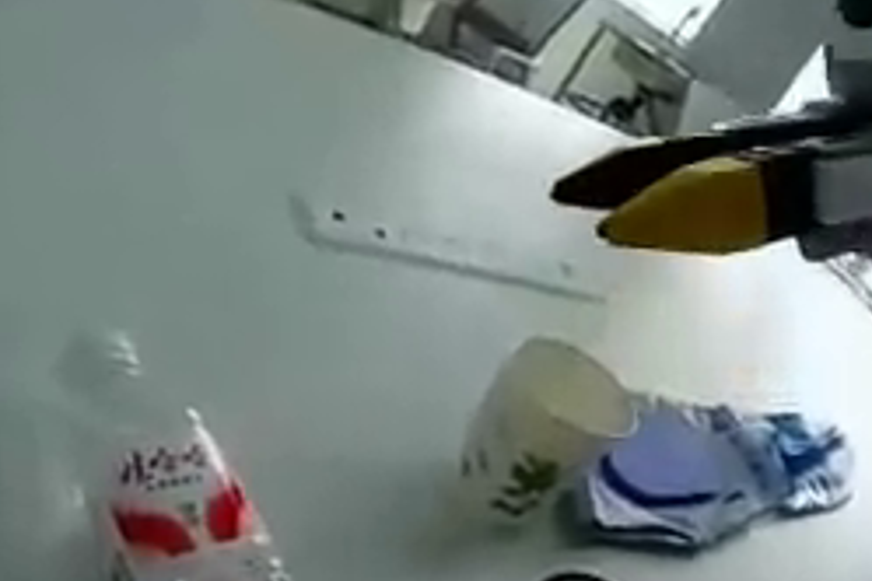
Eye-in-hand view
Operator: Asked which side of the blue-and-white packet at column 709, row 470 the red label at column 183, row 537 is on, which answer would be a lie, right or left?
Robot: right
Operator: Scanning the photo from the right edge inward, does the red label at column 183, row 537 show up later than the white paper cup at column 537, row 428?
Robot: yes
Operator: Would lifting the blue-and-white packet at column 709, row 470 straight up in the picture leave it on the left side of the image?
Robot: no
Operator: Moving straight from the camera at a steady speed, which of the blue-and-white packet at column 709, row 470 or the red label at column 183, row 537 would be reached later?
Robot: the blue-and-white packet
